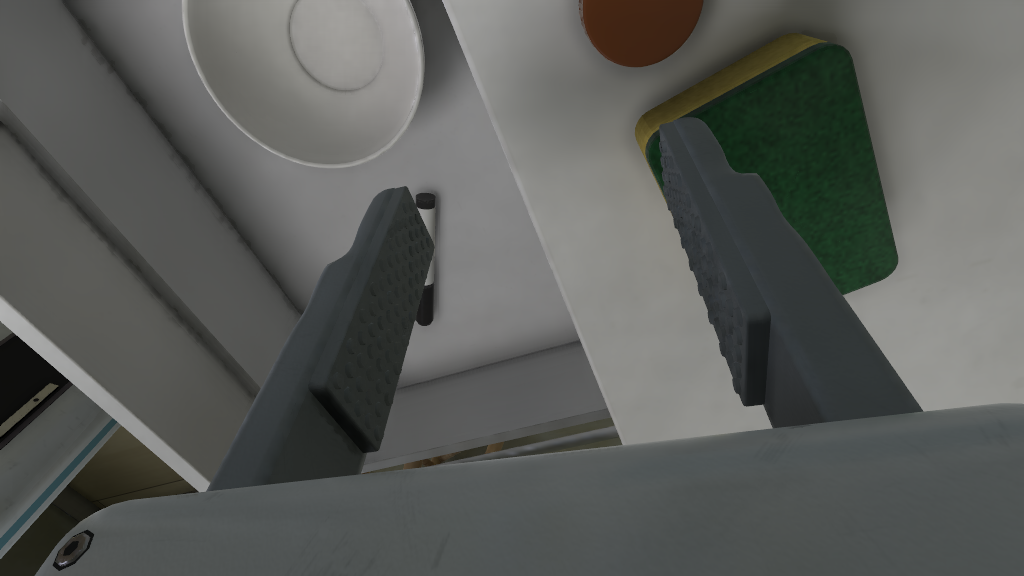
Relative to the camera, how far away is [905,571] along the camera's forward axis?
1.36 inches

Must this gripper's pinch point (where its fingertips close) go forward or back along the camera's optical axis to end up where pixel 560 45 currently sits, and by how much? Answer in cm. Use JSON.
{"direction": "forward", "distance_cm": 3.6}

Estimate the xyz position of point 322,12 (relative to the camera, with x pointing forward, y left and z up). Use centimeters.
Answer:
(35.3, 13.5, 19.6)

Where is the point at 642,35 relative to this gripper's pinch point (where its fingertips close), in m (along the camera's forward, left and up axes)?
(0.015, -0.035, 0.049)

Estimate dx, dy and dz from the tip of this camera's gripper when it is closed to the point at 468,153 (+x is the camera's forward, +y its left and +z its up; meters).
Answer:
(0.270, 0.043, 0.081)

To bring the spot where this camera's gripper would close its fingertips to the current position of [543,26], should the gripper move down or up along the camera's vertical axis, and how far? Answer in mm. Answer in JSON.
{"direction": "up", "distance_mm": 62}

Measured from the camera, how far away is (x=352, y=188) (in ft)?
1.427

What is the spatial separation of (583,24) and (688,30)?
0.034 metres

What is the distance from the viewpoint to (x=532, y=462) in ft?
0.165

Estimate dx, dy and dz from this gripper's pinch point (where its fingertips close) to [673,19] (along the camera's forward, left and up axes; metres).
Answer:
(0.013, -0.044, 0.053)

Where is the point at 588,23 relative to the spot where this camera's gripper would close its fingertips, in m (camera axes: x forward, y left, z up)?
(0.014, -0.017, 0.053)

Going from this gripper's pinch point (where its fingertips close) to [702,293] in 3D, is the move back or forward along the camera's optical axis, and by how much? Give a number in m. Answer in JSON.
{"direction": "back", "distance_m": 0.042}

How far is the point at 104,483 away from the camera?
1.761 metres

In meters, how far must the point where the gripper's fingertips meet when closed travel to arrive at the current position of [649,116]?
0.067

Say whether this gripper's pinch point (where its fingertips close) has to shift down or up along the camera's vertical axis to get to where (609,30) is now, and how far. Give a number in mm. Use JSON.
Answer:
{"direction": "up", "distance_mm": 51}

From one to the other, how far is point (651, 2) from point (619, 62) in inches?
0.74

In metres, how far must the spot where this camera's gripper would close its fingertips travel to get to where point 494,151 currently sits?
0.281

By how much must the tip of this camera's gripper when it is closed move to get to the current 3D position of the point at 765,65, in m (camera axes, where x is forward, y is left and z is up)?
(0.017, -0.075, 0.041)

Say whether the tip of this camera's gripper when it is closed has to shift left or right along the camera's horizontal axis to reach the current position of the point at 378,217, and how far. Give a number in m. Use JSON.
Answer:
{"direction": "left", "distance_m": 0.041}

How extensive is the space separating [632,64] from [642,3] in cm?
1.7
